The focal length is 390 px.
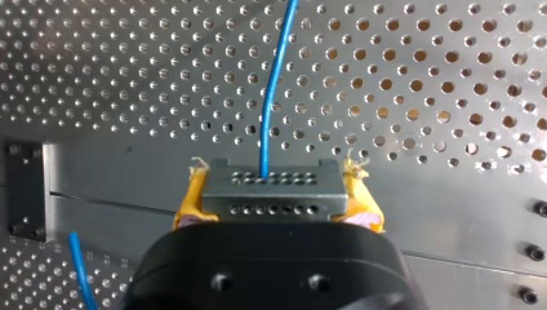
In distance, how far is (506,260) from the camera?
0.265 meters

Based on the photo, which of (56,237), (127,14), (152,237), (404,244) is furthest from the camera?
(56,237)

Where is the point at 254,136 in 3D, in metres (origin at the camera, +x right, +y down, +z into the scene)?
(-0.014, -0.019, 0.309)

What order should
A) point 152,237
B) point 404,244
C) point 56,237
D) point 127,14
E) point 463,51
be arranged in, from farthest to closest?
point 56,237 → point 152,237 → point 127,14 → point 404,244 → point 463,51

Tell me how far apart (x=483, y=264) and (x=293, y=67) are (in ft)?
0.638

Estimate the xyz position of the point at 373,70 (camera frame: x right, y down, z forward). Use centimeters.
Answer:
(7.2, -6.3, 27.5)

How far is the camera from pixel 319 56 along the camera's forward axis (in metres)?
0.285

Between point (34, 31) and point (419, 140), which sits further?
point (34, 31)

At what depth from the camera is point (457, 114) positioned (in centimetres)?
26.2

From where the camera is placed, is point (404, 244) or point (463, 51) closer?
point (463, 51)

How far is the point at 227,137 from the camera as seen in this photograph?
316 millimetres

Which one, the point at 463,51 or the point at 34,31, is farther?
the point at 34,31

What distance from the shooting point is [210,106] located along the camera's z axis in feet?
1.040

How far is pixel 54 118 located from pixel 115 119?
0.226ft

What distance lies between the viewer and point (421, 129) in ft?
0.887

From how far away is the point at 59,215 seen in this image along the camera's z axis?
38.2 cm

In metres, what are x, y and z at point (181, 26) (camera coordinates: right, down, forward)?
(-0.074, -0.108, 0.315)

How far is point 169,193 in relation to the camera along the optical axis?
0.341 metres

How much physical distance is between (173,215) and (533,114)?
0.929ft

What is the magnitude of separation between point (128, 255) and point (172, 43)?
0.198m

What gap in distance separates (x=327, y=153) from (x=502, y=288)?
0.153m

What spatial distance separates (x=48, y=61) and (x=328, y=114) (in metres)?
0.266

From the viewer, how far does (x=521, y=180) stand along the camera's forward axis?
0.256 m
